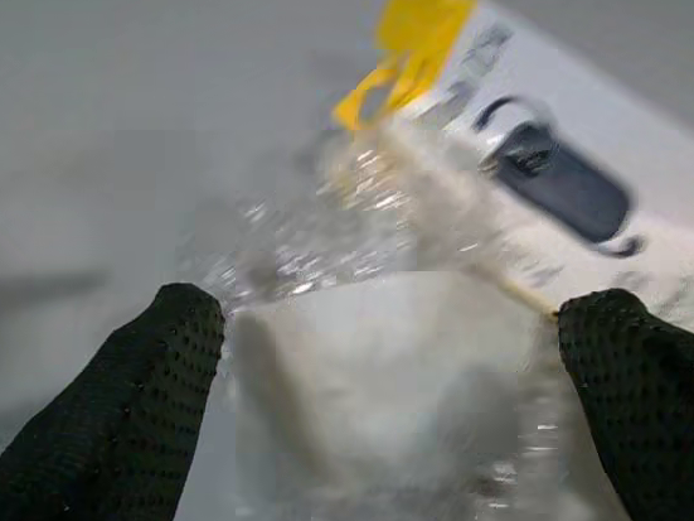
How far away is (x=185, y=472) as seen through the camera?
3.14 inches

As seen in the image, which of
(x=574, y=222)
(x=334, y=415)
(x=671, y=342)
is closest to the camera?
(x=671, y=342)

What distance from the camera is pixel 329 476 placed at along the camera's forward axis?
0.318 ft

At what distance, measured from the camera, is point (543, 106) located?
16.4 centimetres

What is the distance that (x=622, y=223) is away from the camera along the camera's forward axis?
163 mm

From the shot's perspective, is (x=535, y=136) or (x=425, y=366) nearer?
(x=425, y=366)

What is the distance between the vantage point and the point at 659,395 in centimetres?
7.2

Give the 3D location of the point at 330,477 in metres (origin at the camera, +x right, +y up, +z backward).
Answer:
(-0.003, -0.041, -0.097)

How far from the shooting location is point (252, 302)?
12.2cm

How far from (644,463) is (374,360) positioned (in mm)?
49

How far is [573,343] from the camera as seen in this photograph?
9.6 cm

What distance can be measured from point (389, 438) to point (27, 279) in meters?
0.152

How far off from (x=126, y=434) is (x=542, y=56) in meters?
0.157

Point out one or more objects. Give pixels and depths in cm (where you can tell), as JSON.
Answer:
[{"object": "clear wrap", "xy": [382, 398]}, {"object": "package", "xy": [557, 183], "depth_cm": 16.4}]

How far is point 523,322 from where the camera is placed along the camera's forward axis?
10.7 cm

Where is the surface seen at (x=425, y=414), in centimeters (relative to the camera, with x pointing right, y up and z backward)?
(1.5, -3.0, -10.0)

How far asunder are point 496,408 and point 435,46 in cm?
12.5

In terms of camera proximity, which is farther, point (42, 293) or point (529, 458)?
point (42, 293)
